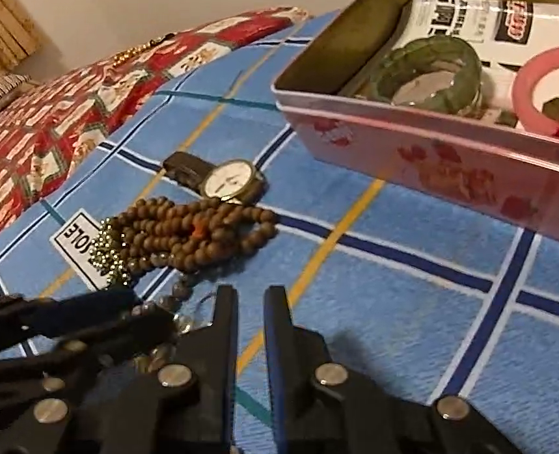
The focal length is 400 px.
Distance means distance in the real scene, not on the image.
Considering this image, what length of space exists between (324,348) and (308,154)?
15.0cm

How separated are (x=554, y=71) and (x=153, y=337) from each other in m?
0.24

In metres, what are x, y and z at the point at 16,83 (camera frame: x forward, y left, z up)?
(1.442, 1.191, 0.643)

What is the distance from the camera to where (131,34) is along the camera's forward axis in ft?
6.63

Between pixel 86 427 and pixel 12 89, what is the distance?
1.93 metres

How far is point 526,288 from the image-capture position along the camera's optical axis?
0.12 metres

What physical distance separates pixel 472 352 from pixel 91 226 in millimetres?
260

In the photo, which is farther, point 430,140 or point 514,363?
point 430,140

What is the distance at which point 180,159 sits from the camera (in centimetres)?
25.0

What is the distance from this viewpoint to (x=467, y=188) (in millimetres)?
146

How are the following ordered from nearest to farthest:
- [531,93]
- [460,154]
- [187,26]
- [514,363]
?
[514,363] < [460,154] < [531,93] < [187,26]

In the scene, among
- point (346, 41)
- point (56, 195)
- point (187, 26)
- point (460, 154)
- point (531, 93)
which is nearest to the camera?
point (460, 154)

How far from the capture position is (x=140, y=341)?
15.5cm

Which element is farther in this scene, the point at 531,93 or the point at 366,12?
the point at 366,12

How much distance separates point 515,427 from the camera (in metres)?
0.09

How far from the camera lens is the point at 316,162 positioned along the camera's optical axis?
0.22 m

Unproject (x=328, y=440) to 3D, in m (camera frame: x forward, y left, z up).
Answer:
(0.067, -0.010, -0.040)

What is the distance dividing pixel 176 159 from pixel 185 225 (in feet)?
0.24

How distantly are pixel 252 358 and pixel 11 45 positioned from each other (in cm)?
224.9

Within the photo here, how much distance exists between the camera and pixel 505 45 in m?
0.19

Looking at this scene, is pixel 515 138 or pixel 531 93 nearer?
pixel 515 138

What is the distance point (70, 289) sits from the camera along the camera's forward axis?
0.780 ft

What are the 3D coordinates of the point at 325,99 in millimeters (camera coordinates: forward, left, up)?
(169, -21, 56)
